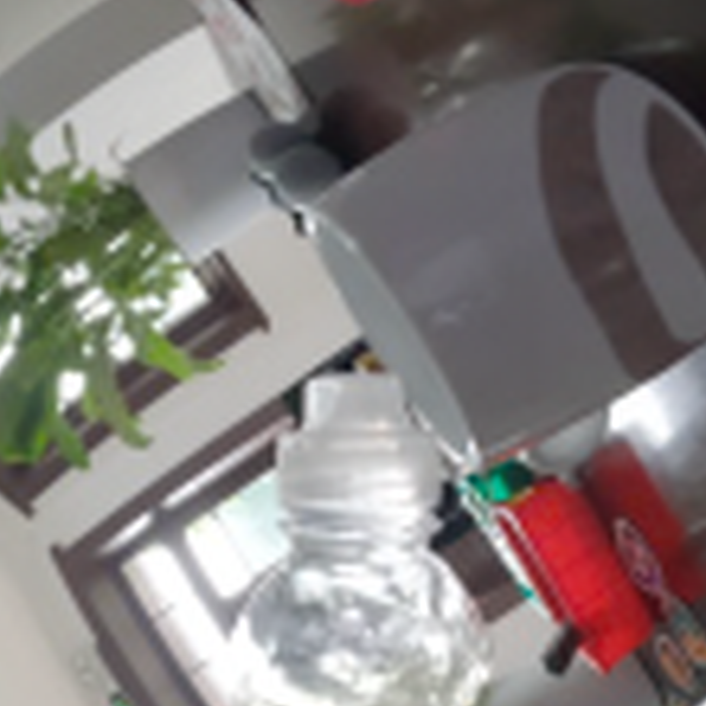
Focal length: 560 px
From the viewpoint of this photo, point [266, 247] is 4.22 m away.
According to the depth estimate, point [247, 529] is 4.00 m from the camera.
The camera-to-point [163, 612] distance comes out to 3.90 m.
